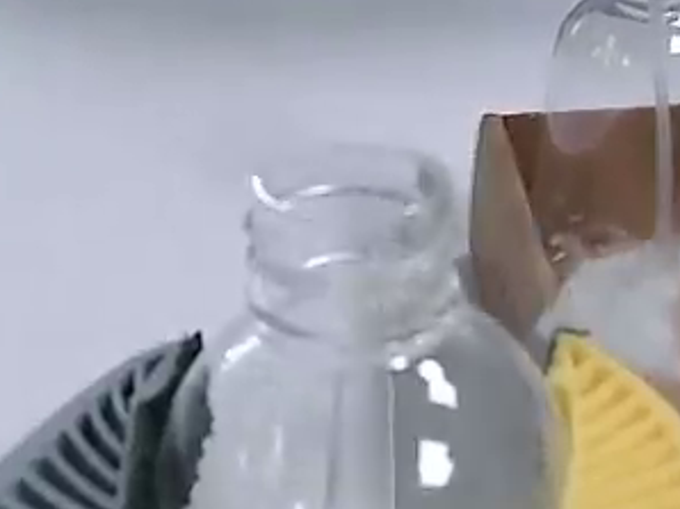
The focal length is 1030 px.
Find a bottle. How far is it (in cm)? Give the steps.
Position in the image: (361, 457)
Edges: (167, 430), (555, 430)
Apparent size = 555 - 167 = 388 px
Actual size: about 4.1 cm
Depth = focal length * actual size / apparent size = 1030 * 4.1 / 388 = 10.9 cm
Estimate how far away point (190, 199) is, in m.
0.347
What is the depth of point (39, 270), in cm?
32.1
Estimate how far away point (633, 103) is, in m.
0.252
